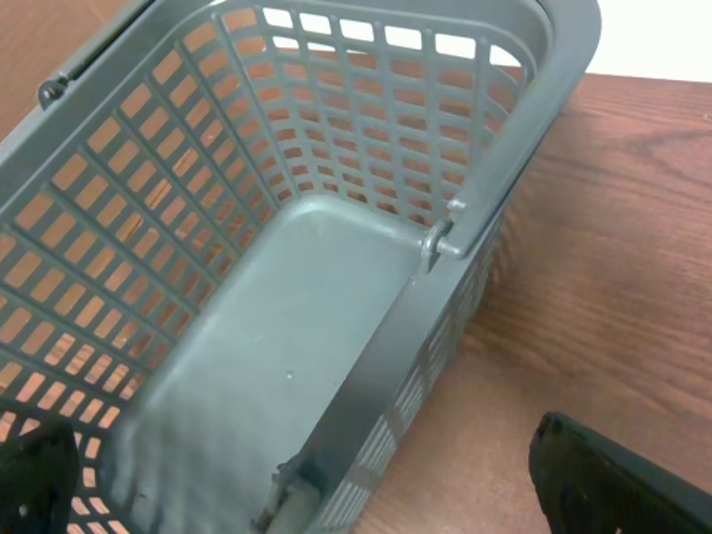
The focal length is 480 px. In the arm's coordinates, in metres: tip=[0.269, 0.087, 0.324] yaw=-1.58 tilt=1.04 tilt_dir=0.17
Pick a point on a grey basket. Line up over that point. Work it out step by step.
Grey basket: pixel (187, 281)
Going straight down, the gripper lands at: (355, 482)
Offset right in the image: about -0.191 m
Offset up in the image: about 0.212 m
Image right, in the arm's axes = (cos(yaw), sin(yaw)) = (cos(-1.58), sin(-1.58)) = (-0.009, -1.000)
Image up, in the arm's axes = (-sin(yaw), cos(yaw)) = (1.000, -0.009)
Move = offset right * image right + offset up * image up = -0.191 * (-0.009, -1.000) + 0.212 * (1.000, -0.009) = (0.214, 0.189) m
Target = tip + move = (0.269, 0.087) + (0.214, 0.189) = (0.483, 0.276) m
Length of the move = sqrt(0.214^2 + 0.189^2) = 0.286 m
Lined up already (within 0.02 m)? 0.286 >= 0.02, so no
